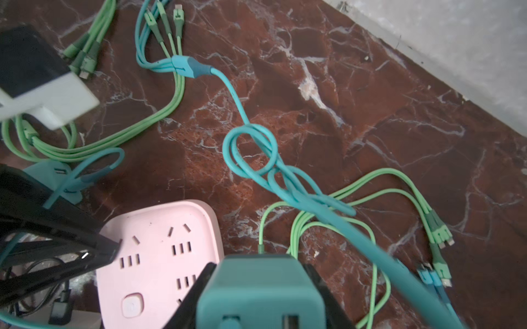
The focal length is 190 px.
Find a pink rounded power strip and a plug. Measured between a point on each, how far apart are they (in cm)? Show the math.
Pink rounded power strip: at (169, 237), depth ~ 15.5 cm
Plug: at (63, 304), depth ~ 15.5 cm
Offset in the image plane ~ 10.4 cm
Depth offset = 15.5 - 15.5 = 0.0 cm
Distance = sqrt(offset in the image plane**2 + depth offset**2) = sqrt(10.4**2 + 0.0**2) = 10.4 cm
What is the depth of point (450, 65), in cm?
23.8
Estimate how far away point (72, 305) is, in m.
0.16
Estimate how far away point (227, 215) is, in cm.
18.9
